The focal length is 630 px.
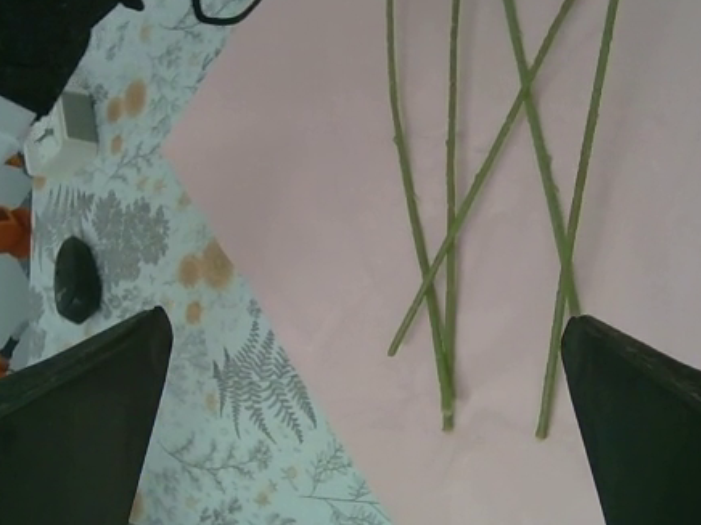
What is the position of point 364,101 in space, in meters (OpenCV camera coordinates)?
(0.010, -0.117, 0.456)

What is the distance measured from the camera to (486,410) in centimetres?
39.0

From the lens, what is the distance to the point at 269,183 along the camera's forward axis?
0.519m

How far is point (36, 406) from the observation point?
93 millimetres

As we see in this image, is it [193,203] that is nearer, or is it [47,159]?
[193,203]

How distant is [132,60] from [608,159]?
1.672ft

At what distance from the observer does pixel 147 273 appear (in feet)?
2.064

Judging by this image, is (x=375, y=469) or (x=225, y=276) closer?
(x=375, y=469)

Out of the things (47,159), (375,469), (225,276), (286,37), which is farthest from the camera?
(47,159)

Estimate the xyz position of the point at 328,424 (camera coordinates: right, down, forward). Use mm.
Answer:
(-16, 120, 471)

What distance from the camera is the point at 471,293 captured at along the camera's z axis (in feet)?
1.306

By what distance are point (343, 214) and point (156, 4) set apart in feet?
1.108

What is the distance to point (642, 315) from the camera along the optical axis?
0.332 meters

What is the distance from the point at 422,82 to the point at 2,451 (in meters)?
0.381

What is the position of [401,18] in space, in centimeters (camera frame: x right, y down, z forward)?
(3.6, -17.2, 43.7)

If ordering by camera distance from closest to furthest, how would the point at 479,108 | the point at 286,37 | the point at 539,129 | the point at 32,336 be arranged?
the point at 539,129 < the point at 479,108 < the point at 286,37 < the point at 32,336

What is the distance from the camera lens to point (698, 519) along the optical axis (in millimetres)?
87

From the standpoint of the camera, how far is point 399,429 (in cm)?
43.0

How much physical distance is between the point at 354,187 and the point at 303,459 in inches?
8.32

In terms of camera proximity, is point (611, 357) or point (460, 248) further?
point (460, 248)

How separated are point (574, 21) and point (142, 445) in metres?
0.334

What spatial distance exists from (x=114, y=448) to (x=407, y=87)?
0.358 m

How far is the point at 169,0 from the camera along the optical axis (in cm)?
61.9
